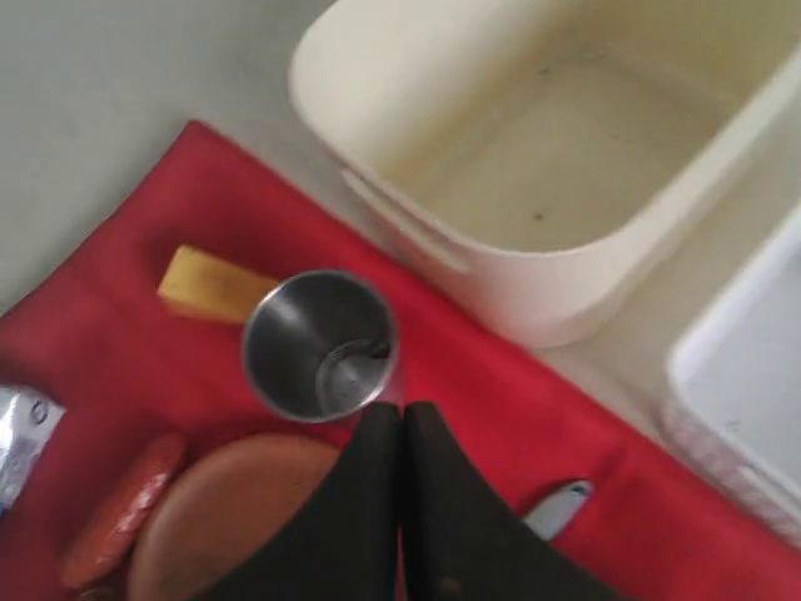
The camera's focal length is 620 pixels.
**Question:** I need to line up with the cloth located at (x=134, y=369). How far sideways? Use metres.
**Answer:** left 0.166m

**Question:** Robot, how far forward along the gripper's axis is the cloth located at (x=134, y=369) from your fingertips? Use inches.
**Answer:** roughly 9.9in

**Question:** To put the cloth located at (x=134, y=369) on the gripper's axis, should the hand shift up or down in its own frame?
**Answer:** down

